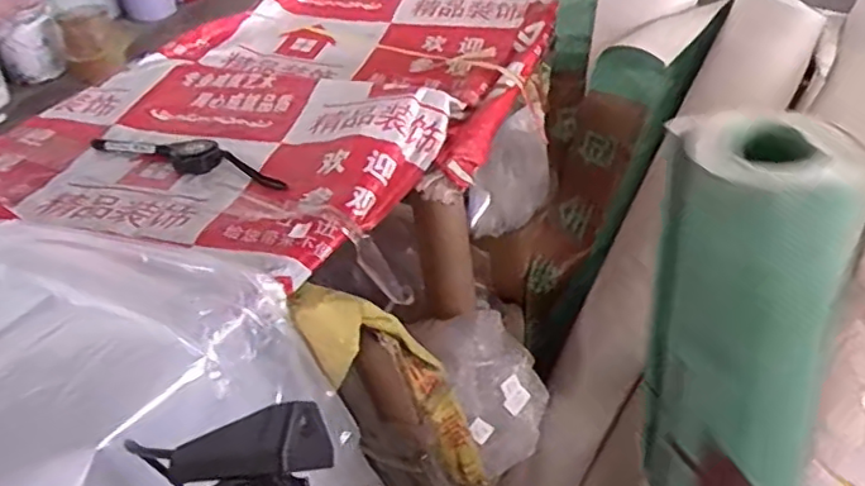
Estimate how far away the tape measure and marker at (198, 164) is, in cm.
87.8
